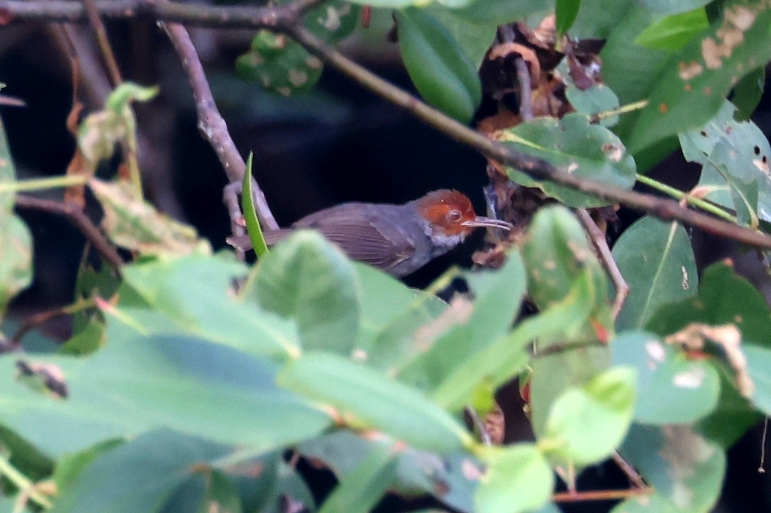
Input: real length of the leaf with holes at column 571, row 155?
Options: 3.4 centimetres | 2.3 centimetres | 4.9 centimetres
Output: 4.9 centimetres
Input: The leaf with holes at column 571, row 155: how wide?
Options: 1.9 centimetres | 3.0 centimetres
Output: 3.0 centimetres
